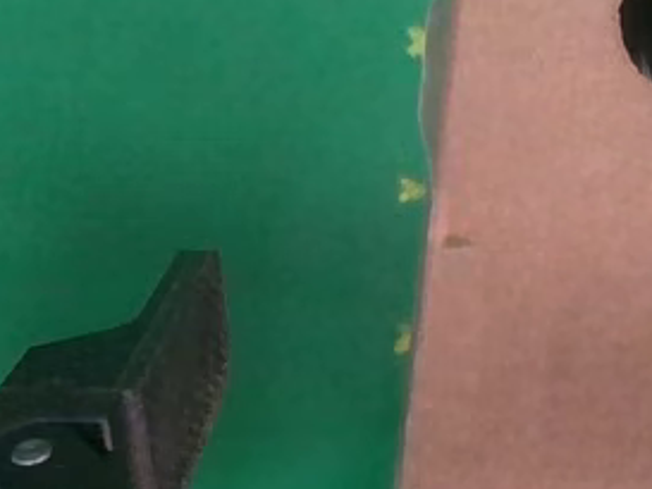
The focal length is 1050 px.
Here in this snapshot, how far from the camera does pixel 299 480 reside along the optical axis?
0.38 meters

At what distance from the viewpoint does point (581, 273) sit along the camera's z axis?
128 mm

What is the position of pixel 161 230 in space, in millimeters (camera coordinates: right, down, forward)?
(-56, -5, 384)

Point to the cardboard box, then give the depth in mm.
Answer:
(648, 244), 126 mm

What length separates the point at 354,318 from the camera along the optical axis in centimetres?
37.2

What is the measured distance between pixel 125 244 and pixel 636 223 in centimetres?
28.2

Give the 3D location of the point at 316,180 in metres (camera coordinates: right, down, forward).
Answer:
(-0.002, -0.023, 0.373)

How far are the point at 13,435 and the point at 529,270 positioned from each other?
6.1cm

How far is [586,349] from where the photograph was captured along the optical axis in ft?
0.42

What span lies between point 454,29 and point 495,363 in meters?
0.04

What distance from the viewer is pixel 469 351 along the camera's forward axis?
0.426 ft

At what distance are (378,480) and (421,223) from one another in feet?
0.30

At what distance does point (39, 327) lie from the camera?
0.39m

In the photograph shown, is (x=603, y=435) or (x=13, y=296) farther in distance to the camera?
(x=13, y=296)

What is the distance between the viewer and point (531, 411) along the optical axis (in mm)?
129

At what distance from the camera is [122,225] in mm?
386

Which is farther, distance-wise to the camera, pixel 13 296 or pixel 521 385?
pixel 13 296
